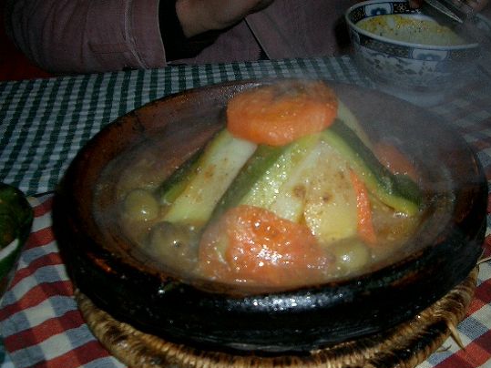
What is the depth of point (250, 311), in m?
0.383
